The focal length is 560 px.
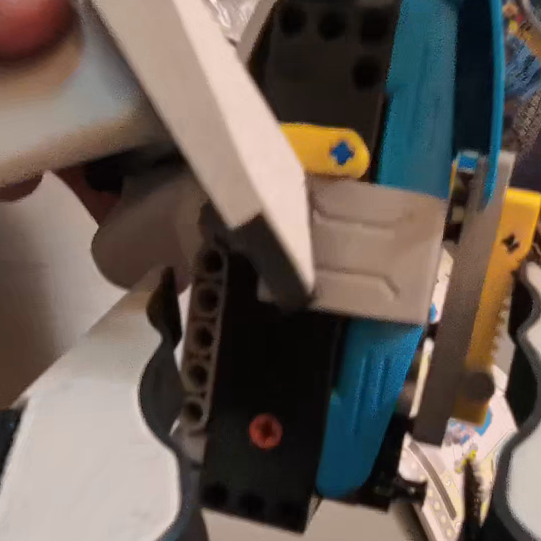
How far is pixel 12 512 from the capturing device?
0.075 meters

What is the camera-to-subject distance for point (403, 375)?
112 millimetres

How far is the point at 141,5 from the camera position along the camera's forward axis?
0.097m

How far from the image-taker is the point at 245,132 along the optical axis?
94 millimetres

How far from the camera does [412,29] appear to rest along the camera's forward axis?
0.343ft

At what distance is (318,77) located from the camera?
4.30 inches

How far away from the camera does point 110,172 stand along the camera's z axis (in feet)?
0.568

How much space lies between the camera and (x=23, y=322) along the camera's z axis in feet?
0.737
